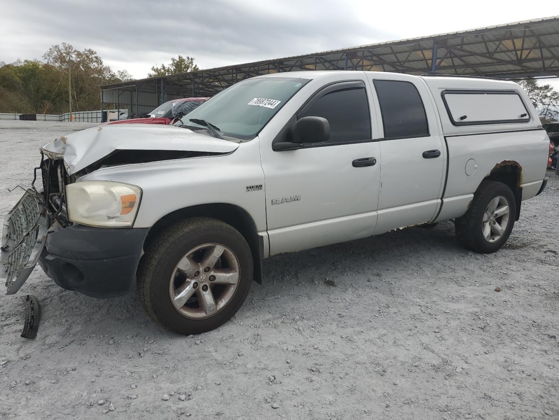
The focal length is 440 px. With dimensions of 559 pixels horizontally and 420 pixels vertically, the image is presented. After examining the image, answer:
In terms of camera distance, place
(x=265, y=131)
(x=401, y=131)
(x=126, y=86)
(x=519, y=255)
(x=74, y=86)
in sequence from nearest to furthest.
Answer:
(x=265, y=131), (x=401, y=131), (x=519, y=255), (x=126, y=86), (x=74, y=86)

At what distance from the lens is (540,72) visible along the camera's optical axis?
1795cm

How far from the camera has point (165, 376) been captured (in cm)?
262

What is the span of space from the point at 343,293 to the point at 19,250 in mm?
2532

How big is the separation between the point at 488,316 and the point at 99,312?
304 cm

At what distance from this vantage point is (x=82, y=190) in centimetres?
265

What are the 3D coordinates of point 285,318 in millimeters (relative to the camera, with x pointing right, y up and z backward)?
(45, -834, -3348)

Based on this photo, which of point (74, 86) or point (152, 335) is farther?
point (74, 86)

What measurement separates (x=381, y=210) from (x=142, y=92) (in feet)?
140

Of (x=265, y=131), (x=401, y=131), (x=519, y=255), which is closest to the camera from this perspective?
(x=265, y=131)

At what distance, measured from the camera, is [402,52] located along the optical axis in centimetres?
1884

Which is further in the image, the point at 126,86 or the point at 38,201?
the point at 126,86

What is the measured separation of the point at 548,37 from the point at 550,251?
1339 cm

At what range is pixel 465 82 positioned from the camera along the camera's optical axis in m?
4.62

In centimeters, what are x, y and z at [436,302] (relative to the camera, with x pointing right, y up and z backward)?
(133, -78, -367)

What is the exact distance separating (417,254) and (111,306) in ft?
10.6

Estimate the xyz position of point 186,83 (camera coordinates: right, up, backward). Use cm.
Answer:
(-752, 1019, -3509)

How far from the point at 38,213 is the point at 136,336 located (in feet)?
3.59

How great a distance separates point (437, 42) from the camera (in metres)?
16.5

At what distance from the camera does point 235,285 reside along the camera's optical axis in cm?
314

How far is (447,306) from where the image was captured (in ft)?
11.9

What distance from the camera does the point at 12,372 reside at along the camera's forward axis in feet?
8.52

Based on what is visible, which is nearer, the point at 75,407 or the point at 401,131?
the point at 75,407
